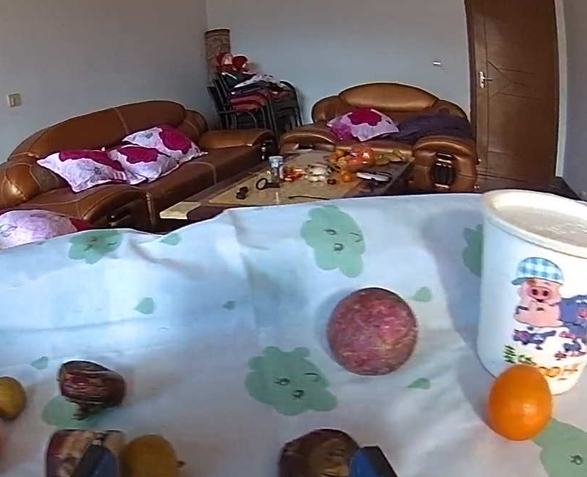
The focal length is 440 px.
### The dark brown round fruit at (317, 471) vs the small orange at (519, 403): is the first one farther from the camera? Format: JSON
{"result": false}

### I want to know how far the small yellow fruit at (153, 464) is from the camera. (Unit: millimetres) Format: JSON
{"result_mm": 163}

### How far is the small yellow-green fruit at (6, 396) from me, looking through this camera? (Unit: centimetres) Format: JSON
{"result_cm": 20.9}

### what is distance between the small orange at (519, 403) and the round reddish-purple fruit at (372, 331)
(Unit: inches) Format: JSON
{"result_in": 3.4}

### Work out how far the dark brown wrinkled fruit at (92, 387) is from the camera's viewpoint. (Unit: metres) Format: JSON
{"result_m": 0.206}

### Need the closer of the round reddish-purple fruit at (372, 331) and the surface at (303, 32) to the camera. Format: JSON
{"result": "round reddish-purple fruit at (372, 331)"}

